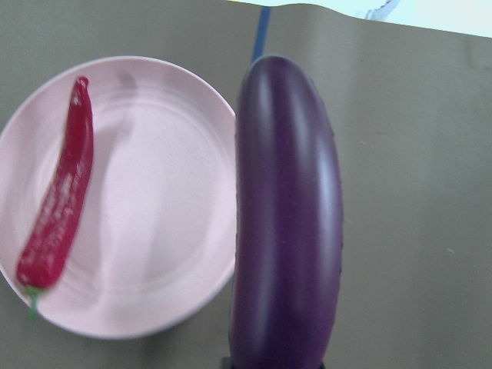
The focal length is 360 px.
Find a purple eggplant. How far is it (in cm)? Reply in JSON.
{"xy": [286, 286], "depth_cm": 8.3}
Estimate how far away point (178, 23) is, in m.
0.301
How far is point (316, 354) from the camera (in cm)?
8.8
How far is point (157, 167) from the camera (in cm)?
27.8
